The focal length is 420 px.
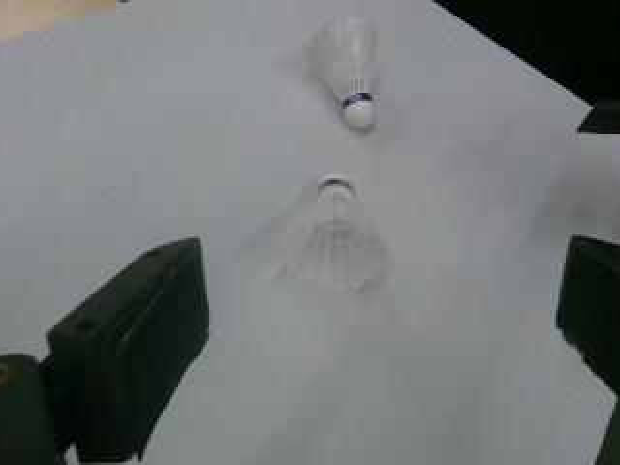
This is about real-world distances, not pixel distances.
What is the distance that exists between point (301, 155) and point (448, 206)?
0.122m

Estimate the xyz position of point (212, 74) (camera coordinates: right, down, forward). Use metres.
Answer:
(-0.079, -0.129, 0.349)

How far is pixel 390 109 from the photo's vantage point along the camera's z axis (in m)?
0.368

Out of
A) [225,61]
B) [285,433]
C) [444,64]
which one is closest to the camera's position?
[285,433]

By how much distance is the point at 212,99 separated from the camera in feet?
1.102

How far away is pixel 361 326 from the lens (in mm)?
266

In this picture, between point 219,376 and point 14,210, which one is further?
point 14,210

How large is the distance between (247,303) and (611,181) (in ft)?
1.165

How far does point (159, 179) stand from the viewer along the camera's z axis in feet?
0.960

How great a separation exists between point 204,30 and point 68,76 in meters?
0.118

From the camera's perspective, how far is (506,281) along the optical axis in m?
0.301

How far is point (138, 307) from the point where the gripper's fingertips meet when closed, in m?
0.062

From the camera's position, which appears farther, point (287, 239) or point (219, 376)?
point (287, 239)

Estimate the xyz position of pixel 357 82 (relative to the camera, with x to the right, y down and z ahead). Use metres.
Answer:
(0.038, -0.120, 0.334)

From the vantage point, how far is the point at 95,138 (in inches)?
11.79

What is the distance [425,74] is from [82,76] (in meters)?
0.294

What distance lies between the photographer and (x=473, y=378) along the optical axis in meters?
0.261

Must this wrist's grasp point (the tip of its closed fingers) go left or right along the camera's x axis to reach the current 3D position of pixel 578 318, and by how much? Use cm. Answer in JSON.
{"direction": "right", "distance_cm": 3.7}

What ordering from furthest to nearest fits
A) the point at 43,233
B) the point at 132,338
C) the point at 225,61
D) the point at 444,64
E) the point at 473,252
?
the point at 444,64 → the point at 225,61 → the point at 473,252 → the point at 43,233 → the point at 132,338

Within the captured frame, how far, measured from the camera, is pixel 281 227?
0.291 m

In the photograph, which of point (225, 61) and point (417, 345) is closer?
point (417, 345)

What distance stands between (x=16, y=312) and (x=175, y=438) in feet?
0.359

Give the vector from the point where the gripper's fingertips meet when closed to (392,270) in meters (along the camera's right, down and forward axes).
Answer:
(0.039, 0.019, 0.177)

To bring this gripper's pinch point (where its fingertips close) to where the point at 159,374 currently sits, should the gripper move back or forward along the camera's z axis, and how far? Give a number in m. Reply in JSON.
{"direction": "back", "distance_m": 0.038}

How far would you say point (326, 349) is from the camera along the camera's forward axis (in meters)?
0.254

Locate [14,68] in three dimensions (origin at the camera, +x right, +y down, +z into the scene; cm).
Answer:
(-21.0, -11.7, 31.5)

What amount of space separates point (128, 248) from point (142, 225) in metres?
0.018
